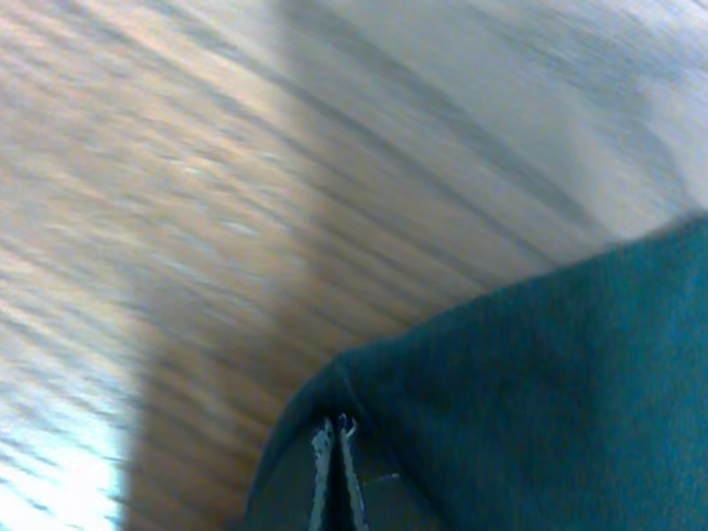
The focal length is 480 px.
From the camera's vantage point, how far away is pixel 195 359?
0.316ft

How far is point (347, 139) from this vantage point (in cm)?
11.1

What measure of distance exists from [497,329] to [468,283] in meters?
0.013

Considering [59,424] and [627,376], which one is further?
[627,376]

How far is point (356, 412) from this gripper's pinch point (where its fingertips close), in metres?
0.009

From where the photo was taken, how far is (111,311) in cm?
9.5

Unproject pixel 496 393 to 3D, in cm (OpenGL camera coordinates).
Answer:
(3.3, -3.0, -11.2)

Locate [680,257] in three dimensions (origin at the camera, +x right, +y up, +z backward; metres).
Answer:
(0.085, 0.002, -0.127)

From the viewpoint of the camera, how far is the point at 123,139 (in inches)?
3.86

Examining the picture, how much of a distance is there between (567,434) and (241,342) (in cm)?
8.0

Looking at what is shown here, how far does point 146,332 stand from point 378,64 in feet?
0.266

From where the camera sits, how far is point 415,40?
11.8 cm

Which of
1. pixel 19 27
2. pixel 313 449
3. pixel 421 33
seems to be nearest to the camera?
pixel 313 449

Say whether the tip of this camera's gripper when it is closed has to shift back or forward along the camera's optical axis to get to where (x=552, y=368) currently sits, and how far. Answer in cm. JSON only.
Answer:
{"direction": "forward", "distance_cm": 2.1}

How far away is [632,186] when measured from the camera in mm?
126

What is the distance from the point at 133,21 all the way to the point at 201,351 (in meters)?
0.073

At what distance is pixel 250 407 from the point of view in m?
0.098

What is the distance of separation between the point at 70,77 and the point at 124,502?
87 millimetres

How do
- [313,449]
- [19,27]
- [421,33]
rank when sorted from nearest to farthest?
[313,449] < [19,27] < [421,33]

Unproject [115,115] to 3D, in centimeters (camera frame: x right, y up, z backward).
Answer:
(-5.0, 3.1, -9.8)

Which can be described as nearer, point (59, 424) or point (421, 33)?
point (59, 424)

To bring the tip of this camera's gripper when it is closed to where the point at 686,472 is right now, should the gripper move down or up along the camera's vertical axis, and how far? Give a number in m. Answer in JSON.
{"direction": "down", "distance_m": 0.019}

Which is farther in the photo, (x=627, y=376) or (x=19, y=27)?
(x=627, y=376)

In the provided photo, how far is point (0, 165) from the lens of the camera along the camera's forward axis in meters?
0.092

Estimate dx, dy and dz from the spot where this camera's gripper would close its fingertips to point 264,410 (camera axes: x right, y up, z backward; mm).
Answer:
(-14, 4, -3)

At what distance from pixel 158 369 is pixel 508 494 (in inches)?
3.27

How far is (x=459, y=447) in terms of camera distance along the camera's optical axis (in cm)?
10.9
